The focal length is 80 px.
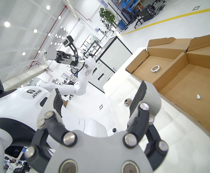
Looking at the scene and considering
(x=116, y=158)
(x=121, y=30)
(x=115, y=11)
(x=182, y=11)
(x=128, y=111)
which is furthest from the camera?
(x=121, y=30)

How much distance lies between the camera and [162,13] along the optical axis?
2382 mm

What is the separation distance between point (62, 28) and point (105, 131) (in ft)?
21.971

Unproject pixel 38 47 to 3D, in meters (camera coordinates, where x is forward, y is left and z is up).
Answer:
(4.949, 4.429, 2.556)

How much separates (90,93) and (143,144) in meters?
3.044

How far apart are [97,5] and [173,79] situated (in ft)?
21.057

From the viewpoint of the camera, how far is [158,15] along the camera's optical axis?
2.545 m

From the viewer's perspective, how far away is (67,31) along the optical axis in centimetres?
512.9

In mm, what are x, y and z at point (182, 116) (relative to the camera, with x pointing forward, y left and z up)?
(289, -282, -111)

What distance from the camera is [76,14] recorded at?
4687 millimetres

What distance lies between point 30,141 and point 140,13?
4478mm

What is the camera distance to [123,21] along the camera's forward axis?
404.4cm

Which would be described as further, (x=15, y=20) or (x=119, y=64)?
(x=15, y=20)

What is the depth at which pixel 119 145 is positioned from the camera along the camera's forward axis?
0.184 ft

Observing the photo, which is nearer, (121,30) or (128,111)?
(128,111)

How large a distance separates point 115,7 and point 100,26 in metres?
1.619

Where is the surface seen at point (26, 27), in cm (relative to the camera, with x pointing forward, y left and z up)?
(333.0, 372.1, 277.3)

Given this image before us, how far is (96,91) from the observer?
3003mm

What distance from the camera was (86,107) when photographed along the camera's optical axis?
2.853 m

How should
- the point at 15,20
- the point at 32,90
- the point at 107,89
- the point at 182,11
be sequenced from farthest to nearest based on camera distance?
the point at 15,20, the point at 182,11, the point at 107,89, the point at 32,90

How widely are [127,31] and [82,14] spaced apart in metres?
3.194

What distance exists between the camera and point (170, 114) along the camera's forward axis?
1.065 ft

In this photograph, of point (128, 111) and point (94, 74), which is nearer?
point (128, 111)
